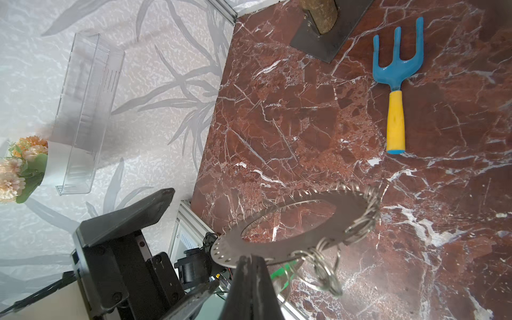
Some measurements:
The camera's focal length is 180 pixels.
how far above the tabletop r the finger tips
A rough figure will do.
To bring its tips level with the tabletop, the hand must descend 33 centimetres.
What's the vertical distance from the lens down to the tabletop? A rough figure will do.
The lens's height over the tabletop is 41 centimetres.
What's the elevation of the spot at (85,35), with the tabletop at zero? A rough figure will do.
Measured up from the tabletop, the spot at (85,35) is at 37 centimetres.
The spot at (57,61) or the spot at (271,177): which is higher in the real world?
Of the spot at (57,61) and the spot at (271,177), the spot at (57,61) is higher.
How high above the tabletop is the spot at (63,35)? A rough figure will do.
Measured up from the tabletop, the spot at (63,35) is at 41 centimetres.
